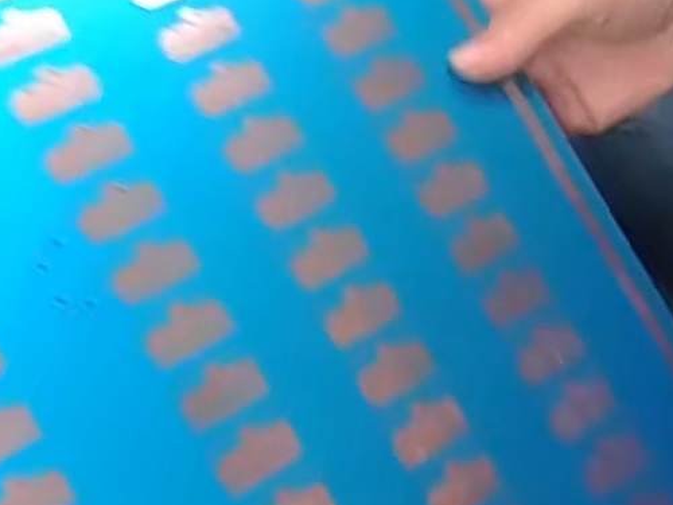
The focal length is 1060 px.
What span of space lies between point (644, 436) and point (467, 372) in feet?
0.221

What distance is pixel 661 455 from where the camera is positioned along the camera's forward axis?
0.361 m

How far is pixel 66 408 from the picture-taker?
32.6 centimetres

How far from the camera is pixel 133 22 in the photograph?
0.357 meters

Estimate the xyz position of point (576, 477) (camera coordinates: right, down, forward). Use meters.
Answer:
(0.081, 0.075, 0.354)

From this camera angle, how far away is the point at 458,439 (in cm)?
34.8

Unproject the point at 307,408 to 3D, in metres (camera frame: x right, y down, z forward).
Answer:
(-0.008, 0.048, 0.338)

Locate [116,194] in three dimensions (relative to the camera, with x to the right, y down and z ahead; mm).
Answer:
(-67, -19, 341)

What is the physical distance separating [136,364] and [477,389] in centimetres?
10.8

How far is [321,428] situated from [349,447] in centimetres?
1.1

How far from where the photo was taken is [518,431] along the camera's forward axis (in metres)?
0.353

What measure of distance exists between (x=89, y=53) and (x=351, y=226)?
101mm

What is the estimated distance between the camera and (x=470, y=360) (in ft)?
1.161

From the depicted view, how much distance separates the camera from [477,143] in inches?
14.59

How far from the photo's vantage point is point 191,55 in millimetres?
357

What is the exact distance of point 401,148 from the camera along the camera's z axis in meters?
0.364

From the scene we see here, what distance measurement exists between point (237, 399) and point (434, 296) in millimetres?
72

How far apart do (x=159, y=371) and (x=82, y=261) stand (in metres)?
0.041
